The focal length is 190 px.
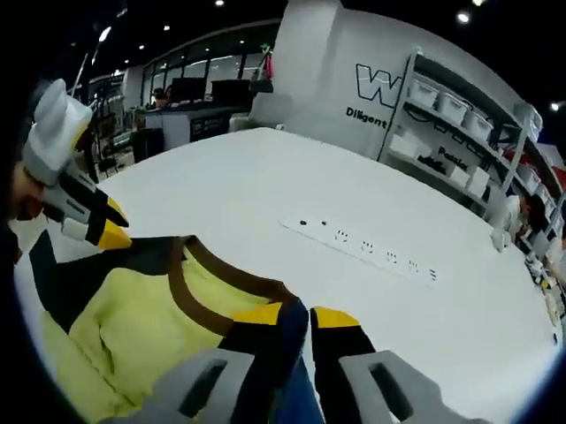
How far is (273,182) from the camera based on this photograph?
0.367m

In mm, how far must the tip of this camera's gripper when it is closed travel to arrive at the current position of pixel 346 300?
77

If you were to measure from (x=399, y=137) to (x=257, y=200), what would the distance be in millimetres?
1722

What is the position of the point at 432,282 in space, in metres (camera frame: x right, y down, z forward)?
(0.211, 0.094, 0.216)

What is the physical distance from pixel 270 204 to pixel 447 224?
46.7 centimetres

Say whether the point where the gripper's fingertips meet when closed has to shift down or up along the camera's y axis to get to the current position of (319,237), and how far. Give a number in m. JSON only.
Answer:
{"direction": "up", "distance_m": 0.033}

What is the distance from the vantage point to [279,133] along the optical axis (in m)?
0.776

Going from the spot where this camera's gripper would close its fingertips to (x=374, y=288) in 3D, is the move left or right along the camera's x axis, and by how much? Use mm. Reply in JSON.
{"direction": "right", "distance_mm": 86}

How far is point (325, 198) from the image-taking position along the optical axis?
354mm

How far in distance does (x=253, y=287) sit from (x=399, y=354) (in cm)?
16.5

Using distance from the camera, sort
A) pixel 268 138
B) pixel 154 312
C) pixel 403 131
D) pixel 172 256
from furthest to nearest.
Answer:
pixel 403 131, pixel 268 138, pixel 172 256, pixel 154 312

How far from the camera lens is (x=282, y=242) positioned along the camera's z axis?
238 millimetres

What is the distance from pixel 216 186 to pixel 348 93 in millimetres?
2296

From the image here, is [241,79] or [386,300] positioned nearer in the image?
[386,300]

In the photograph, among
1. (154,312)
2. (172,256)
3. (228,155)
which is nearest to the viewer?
(154,312)

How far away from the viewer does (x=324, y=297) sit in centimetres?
18.3

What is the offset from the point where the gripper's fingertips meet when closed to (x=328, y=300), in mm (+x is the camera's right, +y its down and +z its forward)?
(25, 28, 52)

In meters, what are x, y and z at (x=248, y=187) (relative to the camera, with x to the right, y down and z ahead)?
(-0.083, -0.062, 0.336)

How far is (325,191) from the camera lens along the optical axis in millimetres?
378

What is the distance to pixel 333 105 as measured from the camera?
198.0 centimetres

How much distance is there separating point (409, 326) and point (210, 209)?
313mm

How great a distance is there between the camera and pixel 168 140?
65.12 inches

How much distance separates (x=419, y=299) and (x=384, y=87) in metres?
2.420

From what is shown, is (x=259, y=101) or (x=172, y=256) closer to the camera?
(x=172, y=256)

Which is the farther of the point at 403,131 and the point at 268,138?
the point at 403,131

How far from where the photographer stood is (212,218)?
0.250 metres

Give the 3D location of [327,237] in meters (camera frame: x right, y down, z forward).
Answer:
(0.049, 0.023, 0.262)
